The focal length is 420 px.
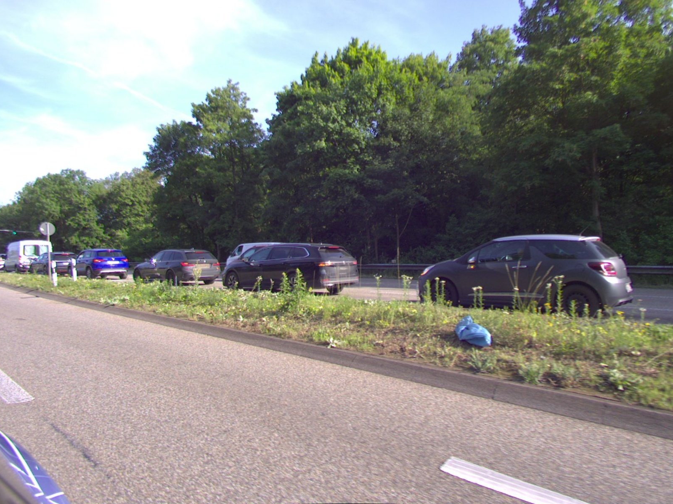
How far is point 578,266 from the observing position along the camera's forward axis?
6.70 m

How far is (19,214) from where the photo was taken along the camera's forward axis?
263ft

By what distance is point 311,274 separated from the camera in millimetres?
10928

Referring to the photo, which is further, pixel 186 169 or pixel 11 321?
pixel 186 169

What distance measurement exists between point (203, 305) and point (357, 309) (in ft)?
14.5

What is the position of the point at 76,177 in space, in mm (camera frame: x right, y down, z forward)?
(-43492, -12196, 72189)

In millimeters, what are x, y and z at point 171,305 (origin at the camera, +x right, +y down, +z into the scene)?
(-4301, 1350, 11153)

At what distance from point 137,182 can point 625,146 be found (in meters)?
66.5

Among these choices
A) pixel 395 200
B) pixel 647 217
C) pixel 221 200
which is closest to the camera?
pixel 647 217

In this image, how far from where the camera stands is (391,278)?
852 inches

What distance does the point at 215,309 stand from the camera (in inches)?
382

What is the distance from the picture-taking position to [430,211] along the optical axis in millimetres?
36382

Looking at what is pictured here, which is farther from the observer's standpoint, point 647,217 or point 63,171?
point 63,171

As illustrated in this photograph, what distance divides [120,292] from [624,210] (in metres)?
22.2

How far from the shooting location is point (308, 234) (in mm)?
35535

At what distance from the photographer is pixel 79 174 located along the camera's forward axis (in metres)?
72.7

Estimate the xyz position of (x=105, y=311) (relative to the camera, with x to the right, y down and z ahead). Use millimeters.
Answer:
(-6306, 1585, 11761)

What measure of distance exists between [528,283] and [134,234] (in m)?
57.7

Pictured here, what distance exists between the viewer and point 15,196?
3235 inches

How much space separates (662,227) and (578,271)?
1342 cm

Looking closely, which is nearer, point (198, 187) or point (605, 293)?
point (605, 293)

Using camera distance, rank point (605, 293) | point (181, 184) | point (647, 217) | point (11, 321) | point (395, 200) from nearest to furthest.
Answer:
point (605, 293) → point (11, 321) → point (647, 217) → point (395, 200) → point (181, 184)

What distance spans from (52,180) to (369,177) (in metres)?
65.9
